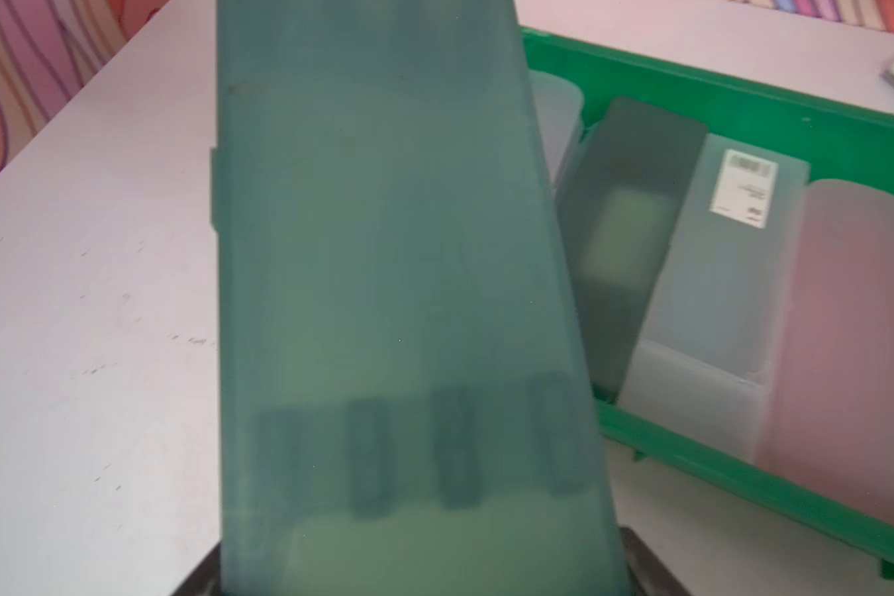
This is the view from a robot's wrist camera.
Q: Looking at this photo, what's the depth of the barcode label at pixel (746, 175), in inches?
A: Depth: 12.3 inches.
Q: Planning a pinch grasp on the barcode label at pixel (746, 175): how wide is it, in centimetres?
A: roughly 3.6 centimetres
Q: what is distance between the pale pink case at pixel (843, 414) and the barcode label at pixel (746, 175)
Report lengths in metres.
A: The distance is about 0.156 metres.
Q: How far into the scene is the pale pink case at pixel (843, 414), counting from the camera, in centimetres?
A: Maybe 25.2 centimetres.
